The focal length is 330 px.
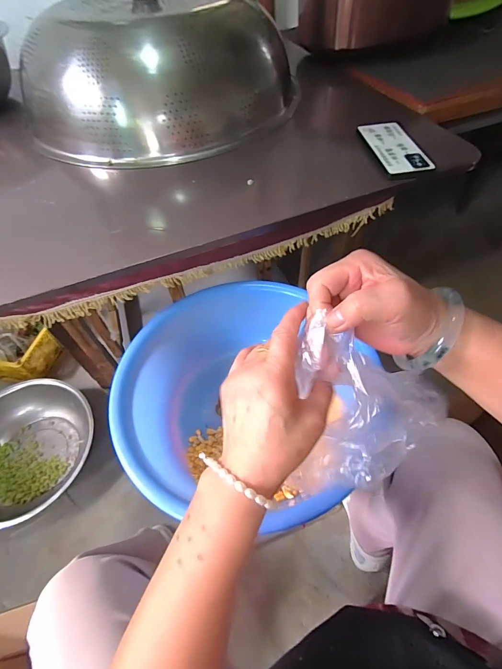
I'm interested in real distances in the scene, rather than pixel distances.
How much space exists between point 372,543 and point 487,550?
354mm

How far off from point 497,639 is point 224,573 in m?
0.30

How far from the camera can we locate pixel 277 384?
0.765 ft

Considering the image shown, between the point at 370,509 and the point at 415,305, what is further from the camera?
the point at 370,509

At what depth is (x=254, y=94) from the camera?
0.59 metres

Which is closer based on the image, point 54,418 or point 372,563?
point 372,563

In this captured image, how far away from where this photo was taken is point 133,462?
37.4cm

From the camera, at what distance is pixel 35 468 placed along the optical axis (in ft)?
2.97

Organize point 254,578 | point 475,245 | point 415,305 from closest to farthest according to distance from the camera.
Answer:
1. point 415,305
2. point 254,578
3. point 475,245

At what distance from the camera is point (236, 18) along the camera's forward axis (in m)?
0.61

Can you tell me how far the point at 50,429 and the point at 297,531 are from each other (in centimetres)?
73.9

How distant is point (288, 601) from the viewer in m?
0.71

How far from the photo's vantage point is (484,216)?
1363mm

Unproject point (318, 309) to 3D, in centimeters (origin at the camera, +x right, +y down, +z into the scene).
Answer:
(4.9, -1.8, 24.4)

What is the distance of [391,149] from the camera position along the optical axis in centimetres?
53.8

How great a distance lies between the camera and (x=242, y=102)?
0.61 m

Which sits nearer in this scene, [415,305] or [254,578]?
[415,305]

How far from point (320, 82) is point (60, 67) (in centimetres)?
63.0

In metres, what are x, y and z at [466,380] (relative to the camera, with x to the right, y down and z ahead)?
(0.169, 0.036, 0.261)

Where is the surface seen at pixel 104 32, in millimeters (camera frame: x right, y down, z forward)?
(-242, -500, 552)

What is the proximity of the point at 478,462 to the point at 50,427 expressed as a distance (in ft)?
3.40

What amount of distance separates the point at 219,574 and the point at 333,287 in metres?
0.21

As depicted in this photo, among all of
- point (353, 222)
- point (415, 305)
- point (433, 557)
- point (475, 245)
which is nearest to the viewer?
point (415, 305)
